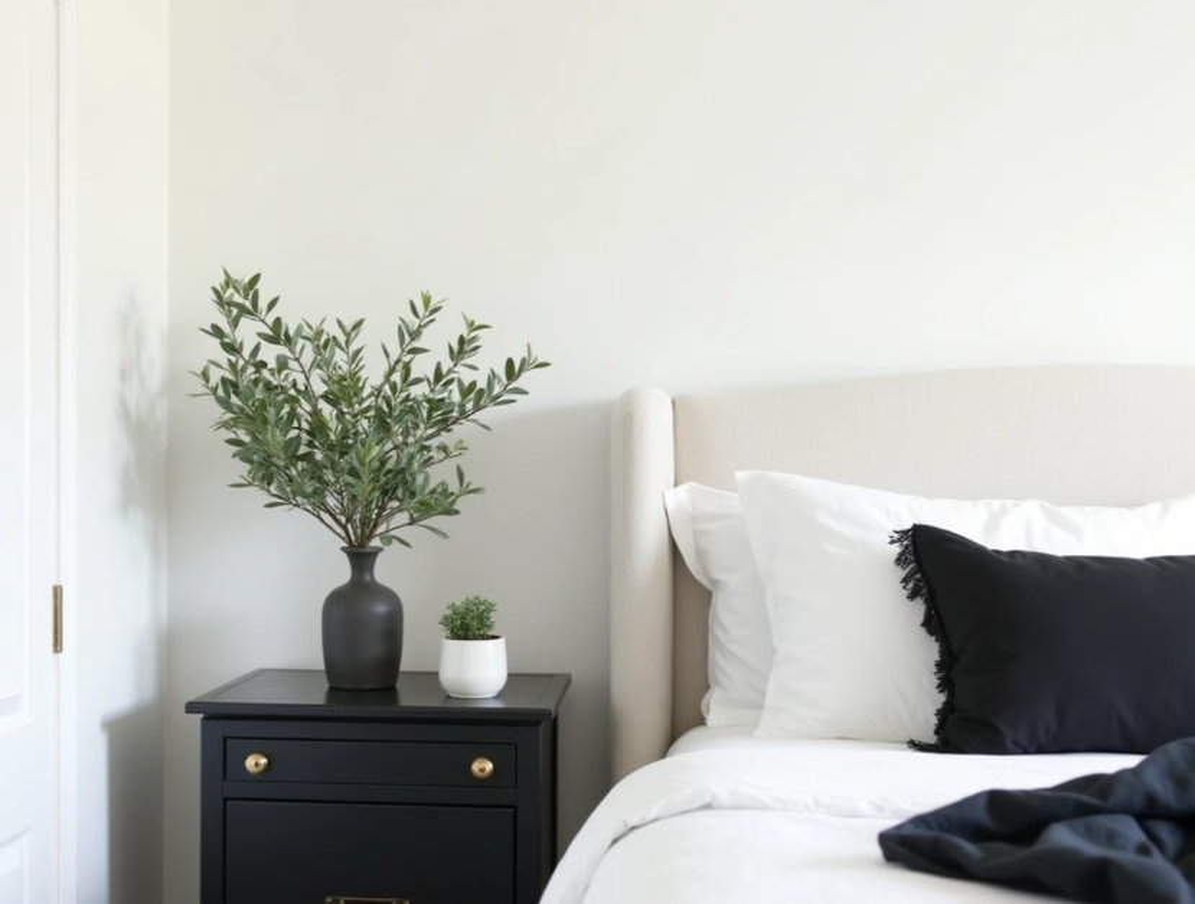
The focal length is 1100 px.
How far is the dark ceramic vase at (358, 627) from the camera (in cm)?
196.6
